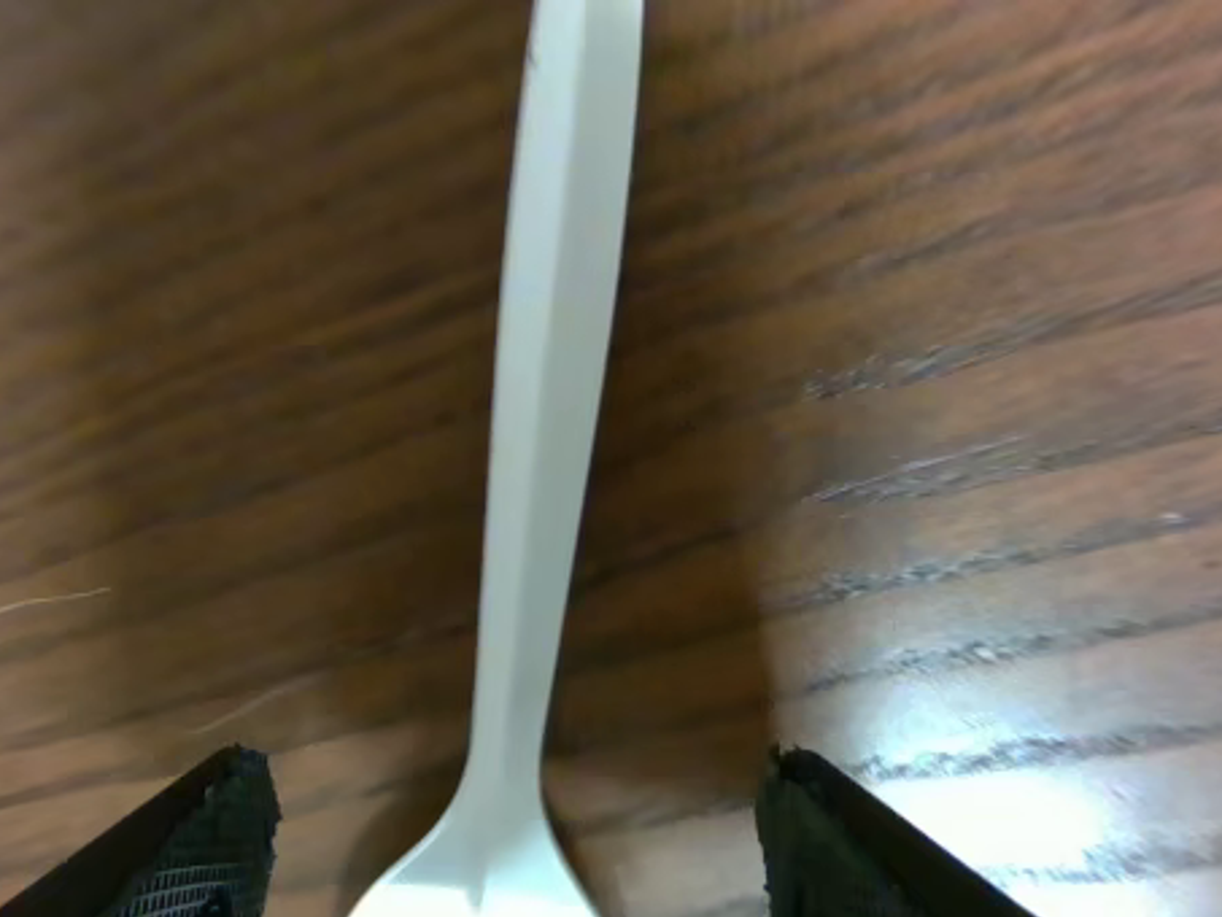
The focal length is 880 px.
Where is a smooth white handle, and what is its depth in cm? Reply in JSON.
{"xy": [548, 354], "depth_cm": 8.9}
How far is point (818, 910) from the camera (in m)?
0.078
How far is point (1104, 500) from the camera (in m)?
0.088
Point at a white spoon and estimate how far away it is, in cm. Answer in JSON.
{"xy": [478, 904], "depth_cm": 10.3}
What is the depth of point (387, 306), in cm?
9.3
